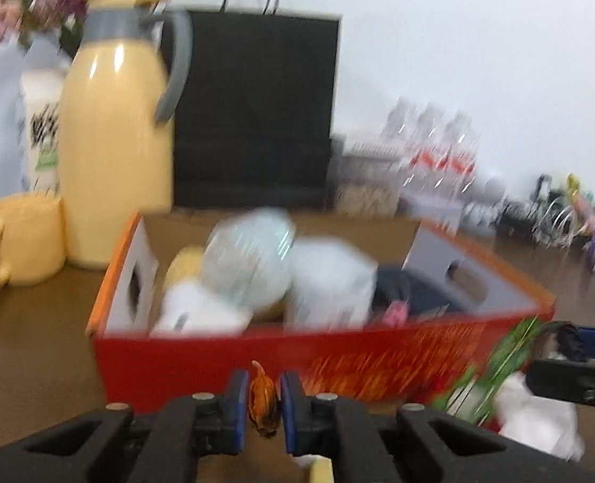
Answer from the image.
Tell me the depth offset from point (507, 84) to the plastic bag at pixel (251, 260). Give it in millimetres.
-477 mm

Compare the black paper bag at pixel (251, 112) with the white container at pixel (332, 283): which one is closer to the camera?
the white container

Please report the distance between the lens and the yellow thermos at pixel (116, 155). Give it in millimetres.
383 mm

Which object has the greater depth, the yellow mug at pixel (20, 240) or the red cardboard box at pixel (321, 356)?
the yellow mug

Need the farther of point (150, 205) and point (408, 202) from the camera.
point (408, 202)

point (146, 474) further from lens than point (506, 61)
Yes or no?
no

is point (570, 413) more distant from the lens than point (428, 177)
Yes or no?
no

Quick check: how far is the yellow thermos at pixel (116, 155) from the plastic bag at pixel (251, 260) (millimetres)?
232 mm

